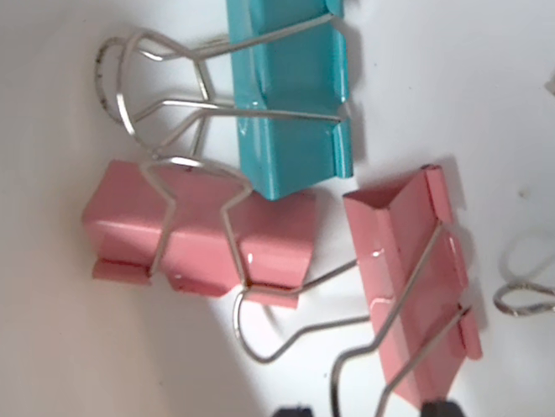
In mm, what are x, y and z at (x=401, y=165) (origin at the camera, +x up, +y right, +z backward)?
(11, 34, -146)

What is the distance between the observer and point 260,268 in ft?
0.47

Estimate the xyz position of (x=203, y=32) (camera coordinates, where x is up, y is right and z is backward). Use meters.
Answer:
(0.042, -0.018, -0.142)

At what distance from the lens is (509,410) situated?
0.537 ft

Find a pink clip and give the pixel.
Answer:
(411, 277)

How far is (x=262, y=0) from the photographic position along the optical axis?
12.3cm

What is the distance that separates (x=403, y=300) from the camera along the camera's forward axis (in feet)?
0.47

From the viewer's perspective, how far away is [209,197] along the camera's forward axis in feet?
0.47

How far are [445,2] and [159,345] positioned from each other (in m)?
0.11

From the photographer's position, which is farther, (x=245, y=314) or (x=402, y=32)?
(x=245, y=314)

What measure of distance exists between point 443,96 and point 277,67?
4.5cm

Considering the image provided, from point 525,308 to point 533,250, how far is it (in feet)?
0.05

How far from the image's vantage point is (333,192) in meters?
0.15

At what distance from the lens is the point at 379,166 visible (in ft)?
0.48

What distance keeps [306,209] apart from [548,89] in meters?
0.07

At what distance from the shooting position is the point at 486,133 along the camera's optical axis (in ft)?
0.47
